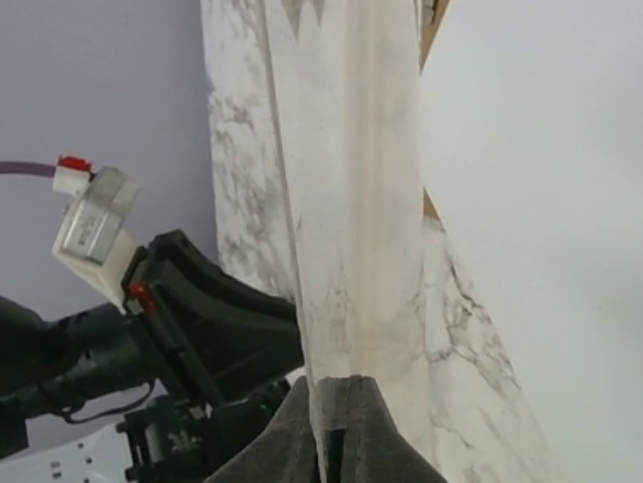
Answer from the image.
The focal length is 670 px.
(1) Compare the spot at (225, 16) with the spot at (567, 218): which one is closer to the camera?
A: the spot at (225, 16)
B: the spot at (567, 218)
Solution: B
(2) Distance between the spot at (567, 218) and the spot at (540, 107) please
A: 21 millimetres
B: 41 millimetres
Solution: B
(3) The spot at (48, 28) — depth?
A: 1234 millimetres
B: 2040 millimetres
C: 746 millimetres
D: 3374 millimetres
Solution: C
